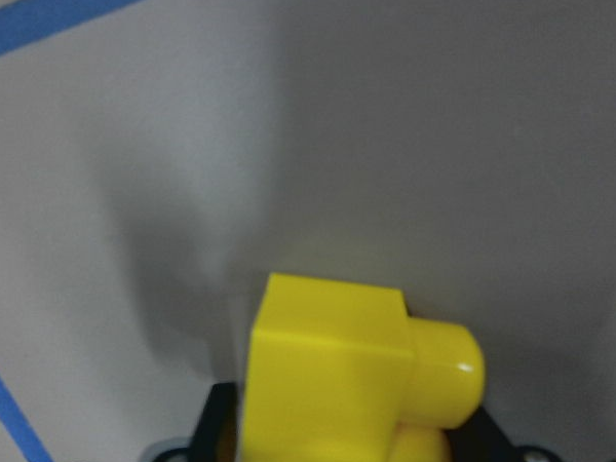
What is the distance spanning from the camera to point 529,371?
0.147m

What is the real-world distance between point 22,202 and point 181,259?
1.90 inches

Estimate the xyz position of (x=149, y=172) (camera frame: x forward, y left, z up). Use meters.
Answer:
(0.130, 0.044, 0.016)

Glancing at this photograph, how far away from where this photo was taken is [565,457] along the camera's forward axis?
159 mm

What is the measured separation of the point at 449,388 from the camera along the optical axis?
123mm

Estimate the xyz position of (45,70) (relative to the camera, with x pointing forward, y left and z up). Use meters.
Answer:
(0.121, 0.068, 0.041)

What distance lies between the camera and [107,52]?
0.389ft

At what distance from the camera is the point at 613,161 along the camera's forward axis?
121 mm

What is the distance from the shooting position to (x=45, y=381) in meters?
0.162

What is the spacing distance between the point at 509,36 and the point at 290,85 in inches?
2.10

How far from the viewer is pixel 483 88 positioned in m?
0.116

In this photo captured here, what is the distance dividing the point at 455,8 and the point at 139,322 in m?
0.125

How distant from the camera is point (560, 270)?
0.438 ft

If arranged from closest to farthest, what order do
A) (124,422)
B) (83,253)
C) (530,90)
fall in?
(530,90)
(83,253)
(124,422)

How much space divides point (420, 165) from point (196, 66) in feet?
0.205

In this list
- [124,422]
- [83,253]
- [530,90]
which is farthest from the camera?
[124,422]

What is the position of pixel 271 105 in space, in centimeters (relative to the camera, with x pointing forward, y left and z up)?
(12.1, 0.9, 3.2)

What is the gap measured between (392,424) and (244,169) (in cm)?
7.6

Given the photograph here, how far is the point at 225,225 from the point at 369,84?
0.055 meters

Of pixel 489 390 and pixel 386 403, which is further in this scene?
pixel 489 390

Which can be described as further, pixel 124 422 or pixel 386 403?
pixel 124 422

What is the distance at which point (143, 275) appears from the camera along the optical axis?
0.143m

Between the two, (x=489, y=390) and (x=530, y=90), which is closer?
(x=530, y=90)
